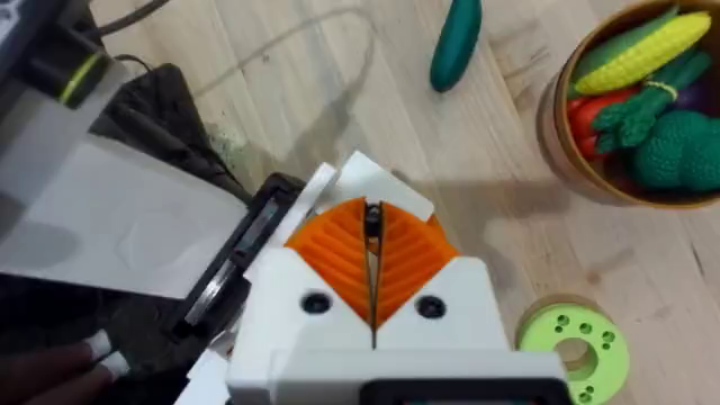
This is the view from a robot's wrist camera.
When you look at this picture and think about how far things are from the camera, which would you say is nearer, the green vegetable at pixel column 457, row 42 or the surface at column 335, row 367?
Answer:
the surface at column 335, row 367
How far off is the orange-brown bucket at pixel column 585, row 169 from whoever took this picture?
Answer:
279mm
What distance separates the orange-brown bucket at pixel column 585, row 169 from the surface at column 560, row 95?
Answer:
54mm
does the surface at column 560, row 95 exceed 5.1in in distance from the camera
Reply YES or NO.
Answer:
YES
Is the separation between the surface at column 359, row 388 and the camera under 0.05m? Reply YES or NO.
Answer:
NO
